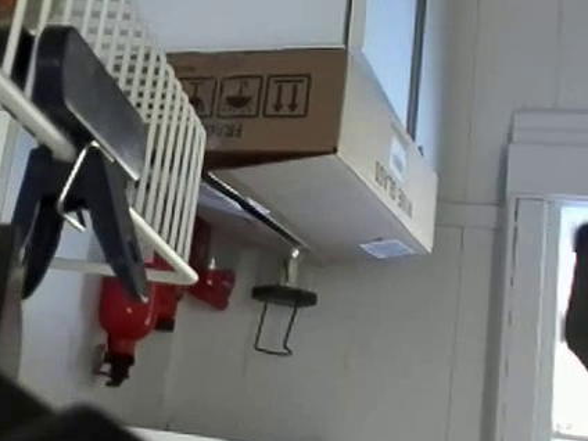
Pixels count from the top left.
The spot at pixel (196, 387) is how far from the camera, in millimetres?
approximately 1534 mm

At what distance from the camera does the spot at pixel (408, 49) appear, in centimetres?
approximately 124.6 cm

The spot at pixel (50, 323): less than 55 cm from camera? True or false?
false

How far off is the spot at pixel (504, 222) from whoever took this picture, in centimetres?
approximately 152.0 cm

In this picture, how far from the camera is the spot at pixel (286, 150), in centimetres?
approximately 99.2 cm

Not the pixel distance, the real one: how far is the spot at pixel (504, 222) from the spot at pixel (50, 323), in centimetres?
approximately 67.8 cm

